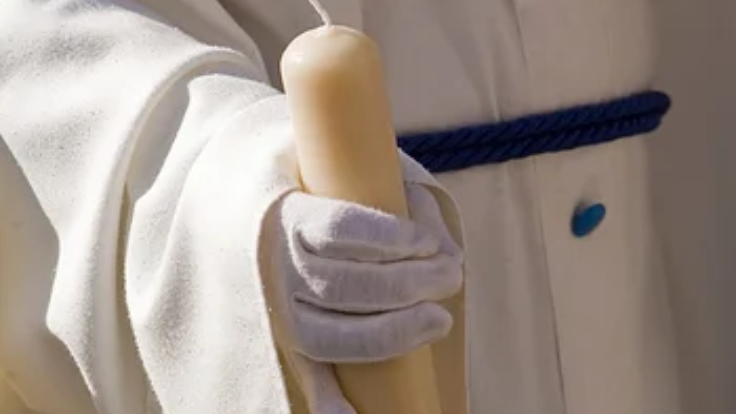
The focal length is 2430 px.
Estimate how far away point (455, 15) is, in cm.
114.7
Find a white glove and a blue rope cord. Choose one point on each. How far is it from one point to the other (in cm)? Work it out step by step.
White glove: pixel (358, 295), depth ≈ 87.5 cm
Blue rope cord: pixel (537, 133), depth ≈ 115.4 cm
Difference in the image plane ≈ 11.3 cm
Depth difference = 115.4 - 87.5 = 27.9 cm
Distance = √(difference in the image plane² + depth difference²) = √(11.3² + 27.9²) = 30.1 cm
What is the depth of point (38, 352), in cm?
107.0
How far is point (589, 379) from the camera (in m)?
1.212
